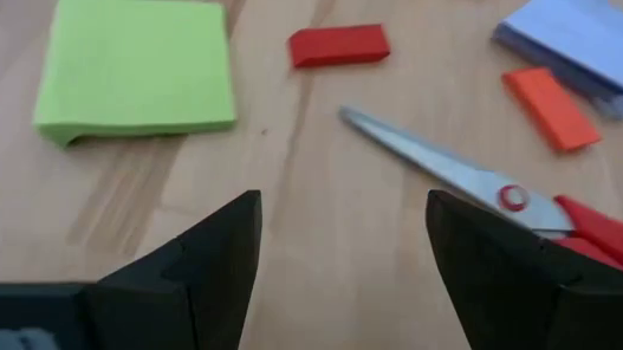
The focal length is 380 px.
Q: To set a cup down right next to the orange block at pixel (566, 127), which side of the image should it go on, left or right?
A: right
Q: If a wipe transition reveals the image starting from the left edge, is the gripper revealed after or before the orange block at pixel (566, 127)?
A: before
